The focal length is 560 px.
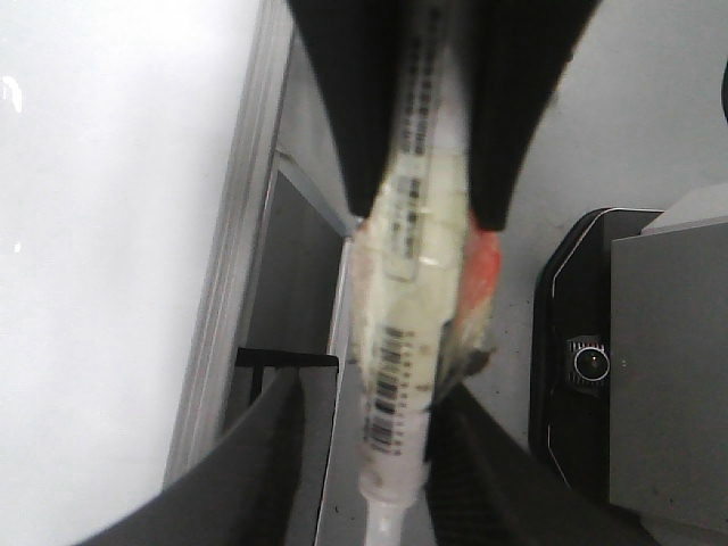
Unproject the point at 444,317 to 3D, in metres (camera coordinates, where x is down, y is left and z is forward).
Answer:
(0.012, -0.014, 0.097)

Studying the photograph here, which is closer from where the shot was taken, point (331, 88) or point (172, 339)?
point (331, 88)

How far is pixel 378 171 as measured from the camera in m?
0.092

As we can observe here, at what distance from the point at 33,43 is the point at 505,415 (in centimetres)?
96.0

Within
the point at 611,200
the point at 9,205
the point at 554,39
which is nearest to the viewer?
the point at 554,39

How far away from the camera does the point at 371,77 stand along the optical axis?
0.266 feet

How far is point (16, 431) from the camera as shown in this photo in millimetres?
196

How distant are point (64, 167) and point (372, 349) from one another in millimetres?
164

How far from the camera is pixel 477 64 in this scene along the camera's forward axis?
0.082 metres

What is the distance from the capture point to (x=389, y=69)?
0.277ft

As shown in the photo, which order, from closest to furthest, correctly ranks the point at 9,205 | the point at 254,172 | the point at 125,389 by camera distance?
the point at 9,205 → the point at 125,389 → the point at 254,172

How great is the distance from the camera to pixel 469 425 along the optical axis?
89 mm

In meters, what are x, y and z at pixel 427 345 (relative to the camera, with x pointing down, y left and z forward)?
(0.016, -0.011, 0.097)

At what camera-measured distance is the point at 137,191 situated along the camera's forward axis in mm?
228

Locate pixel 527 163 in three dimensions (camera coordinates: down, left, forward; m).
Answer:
(-0.170, -0.317, 1.098)

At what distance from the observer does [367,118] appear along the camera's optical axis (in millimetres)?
85

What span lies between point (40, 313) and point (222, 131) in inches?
4.18

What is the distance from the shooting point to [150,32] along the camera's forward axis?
9.20 inches

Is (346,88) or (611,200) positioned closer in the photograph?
(346,88)

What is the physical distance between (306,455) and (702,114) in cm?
98.3

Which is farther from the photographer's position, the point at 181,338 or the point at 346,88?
the point at 181,338

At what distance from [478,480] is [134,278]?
18.6 cm

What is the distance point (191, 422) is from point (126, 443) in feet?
0.085
